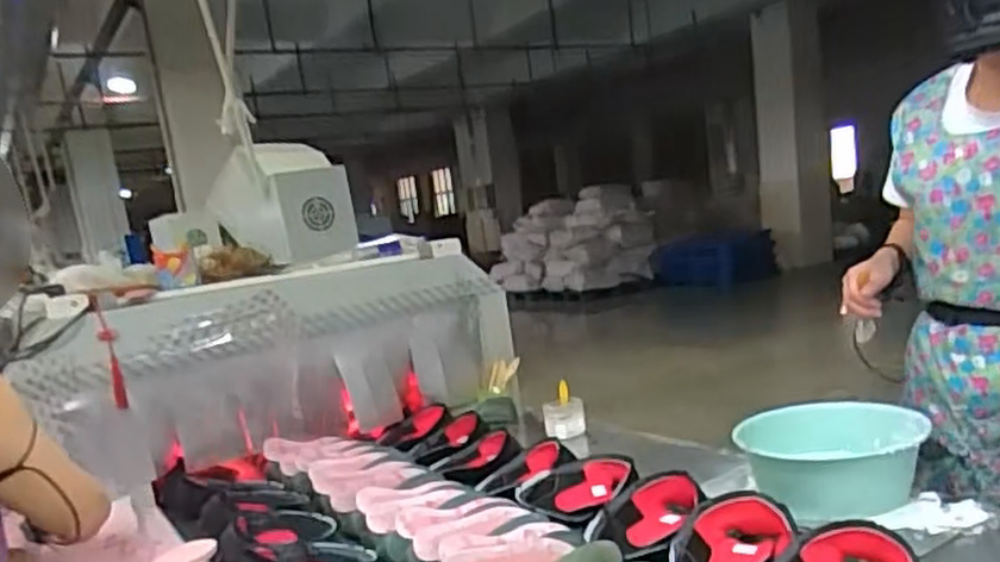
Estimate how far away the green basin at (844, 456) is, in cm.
147.0
